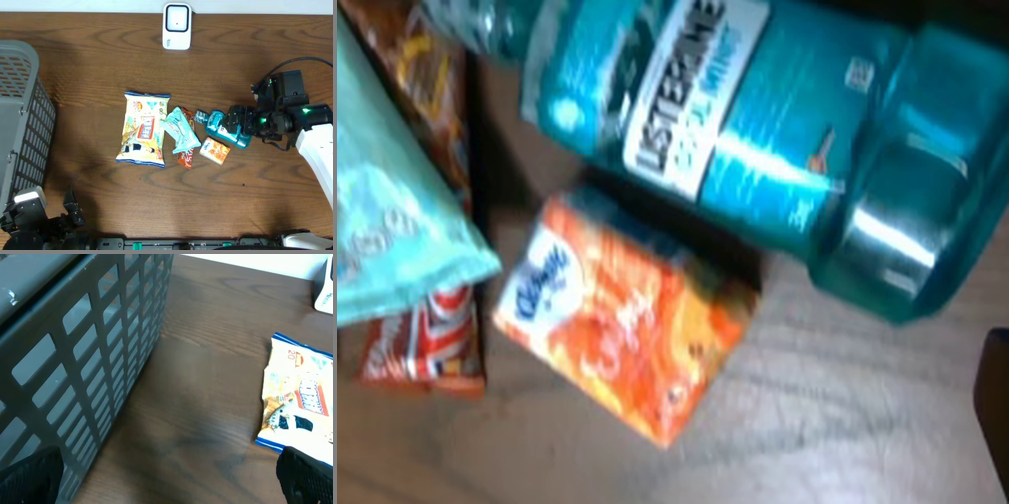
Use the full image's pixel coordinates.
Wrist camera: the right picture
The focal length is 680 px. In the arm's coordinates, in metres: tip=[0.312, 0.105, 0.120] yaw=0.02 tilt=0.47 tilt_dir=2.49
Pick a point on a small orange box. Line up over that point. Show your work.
Small orange box: at (619, 307)
Going straight down, the gripper lands at: (750, 237)
Error right in the image ≈ -0.042 m
Error up in the image ≈ -0.027 m
Image right, in the arm's axes = (cos(yaw), sin(yaw)) = (cos(0.02), sin(0.02)) = (1.000, 0.020)
Image up, in the arm's axes = (-sin(yaw), cos(yaw)) = (-0.020, 1.000)
Move = error right × image right + error up × image up = -0.042 × (1.000, 0.020) + (-0.027) × (-0.020, 1.000) = (-0.041, -0.028) m
Target = tip + move = (0.312, 0.105) + (-0.041, -0.028) = (0.271, 0.077) m
Distance to move = √((-0.041)² + (-0.028)²) = 0.050 m
Lined up before moving (within 0.02 m)? 0.050 ≥ 0.02, so no
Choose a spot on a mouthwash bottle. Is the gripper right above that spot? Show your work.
Mouthwash bottle: at (744, 119)
Going straight down, the gripper lands at: (750, 237)
Error right in the image ≈ -0.001 m
Error up in the image ≈ 0.034 m
Image right, in the arm's axes = (cos(yaw), sin(yaw)) = (cos(0.02), sin(0.02)) = (1.000, 0.020)
Image up, in the arm's axes = (-sin(yaw), cos(yaw)) = (-0.020, 1.000)
Move = error right × image right + error up × image up = -0.001 × (1.000, 0.020) + 0.034 × (-0.020, 1.000) = (-0.002, 0.034) m
Target = tip + move = (0.312, 0.105) + (-0.002, 0.034) = (0.310, 0.139) m
Distance to move = √((-0.002)² + 0.034²) = 0.034 m
Lined up (within 0.02 m)? 0.034 ≥ 0.02, so no
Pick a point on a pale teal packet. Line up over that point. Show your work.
Pale teal packet: at (337, 144)
Going straight down, the gripper lands at: (750, 237)
Error right in the image ≈ -0.129 m
Error up in the image ≈ 0.023 m
Image right, in the arm's axes = (cos(yaw), sin(yaw)) = (cos(0.02), sin(0.02)) = (1.000, 0.020)
Image up, in the arm's axes = (-sin(yaw), cos(yaw)) = (-0.020, 1.000)
Move = error right × image right + error up × image up = -0.129 × (1.000, 0.020) + 0.023 × (-0.020, 1.000) = (-0.129, 0.020) m
Target = tip + move = (0.312, 0.105) + (-0.129, 0.020) = (0.183, 0.125) m
Distance to move = √((-0.129)² + 0.020²) = 0.131 m
Lined up before moving (within 0.02 m)? 0.131 ≥ 0.02, so no
